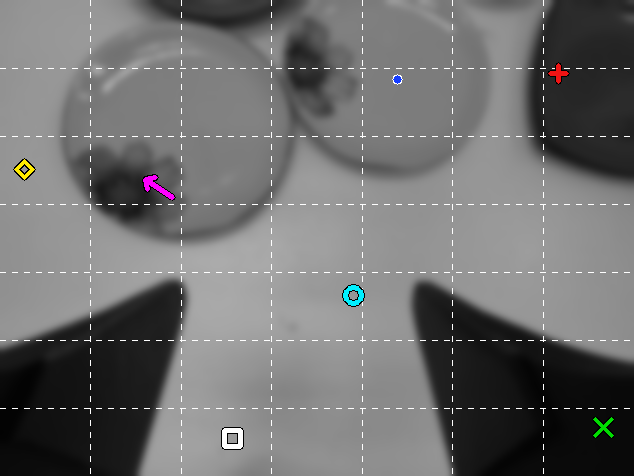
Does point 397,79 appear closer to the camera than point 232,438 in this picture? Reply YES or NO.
NO

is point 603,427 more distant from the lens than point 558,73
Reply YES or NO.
NO

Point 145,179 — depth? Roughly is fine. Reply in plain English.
34 centimetres.

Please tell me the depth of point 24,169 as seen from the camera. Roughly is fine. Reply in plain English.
Maybe 34 centimetres.

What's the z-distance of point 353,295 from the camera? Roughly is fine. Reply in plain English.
34 centimetres.

